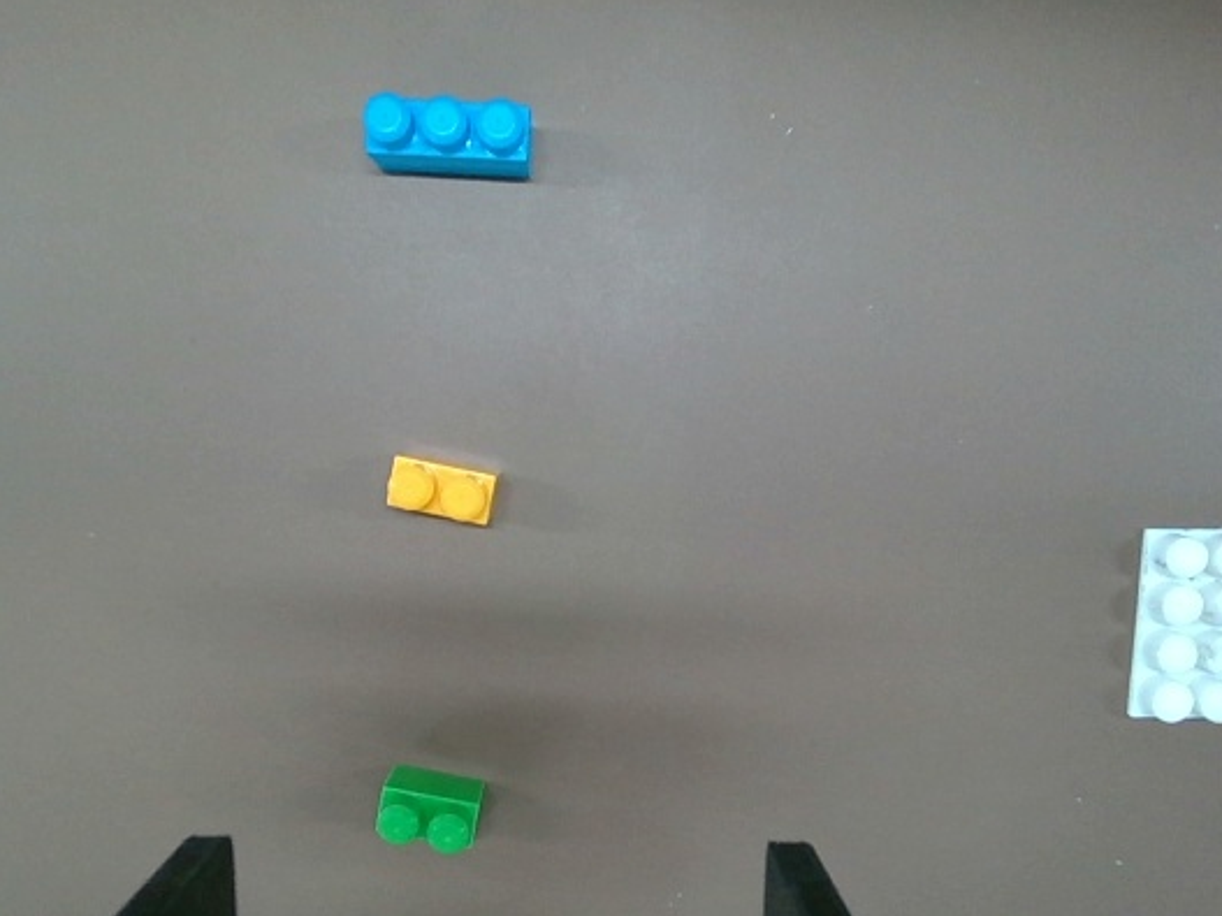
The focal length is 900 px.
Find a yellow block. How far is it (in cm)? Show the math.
Position in the image: (453, 492)
Edge pixels: (388, 480), (493, 501)
Apparent size = √((493 − 388)² + (501 − 480)²) = 107 px
Actual size ≈ 6.3 cm
Depth = focal length × actual size / apparent size = 900 × 6.3 / 107 = 53.0 cm
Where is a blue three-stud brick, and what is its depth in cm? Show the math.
Position in the image: (444, 133)
Edge pixels: (364, 131), (533, 140)
Apparent size = √((533 − 364)² + (140 − 131)²) = 169 px
Actual size ≈ 9.7 cm
Depth = focal length × actual size / apparent size = 900 × 9.7 / 169 = 51.7 cm
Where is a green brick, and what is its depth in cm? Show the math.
Position in the image: (427, 805)
Edge pixels: (382, 800), (475, 819)
Apparent size = √((475 − 382)² + (819 − 800)²) = 95 px
Actual size ≈ 6.0 cm
Depth = focal length × actual size / apparent size = 900 × 6.0 / 95 = 56.8 cm
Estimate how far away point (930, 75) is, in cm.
54.3
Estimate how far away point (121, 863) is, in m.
0.616
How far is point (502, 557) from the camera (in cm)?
58.5
